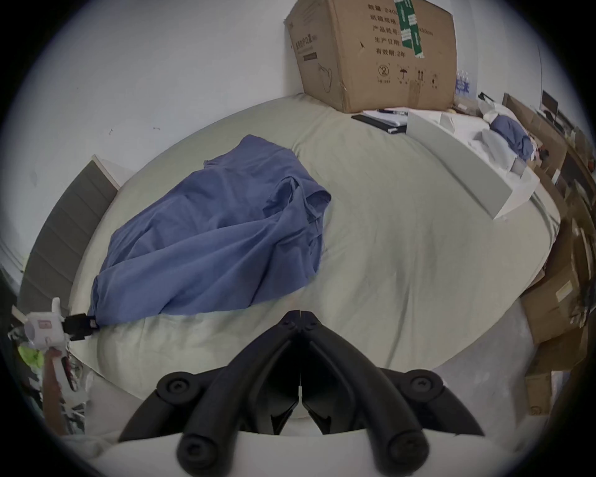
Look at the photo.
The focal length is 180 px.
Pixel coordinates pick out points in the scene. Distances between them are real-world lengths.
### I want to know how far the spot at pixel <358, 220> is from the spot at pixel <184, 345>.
~263 mm

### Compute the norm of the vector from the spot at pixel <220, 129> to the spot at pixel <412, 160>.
~734 mm

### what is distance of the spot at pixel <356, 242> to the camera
~192 mm

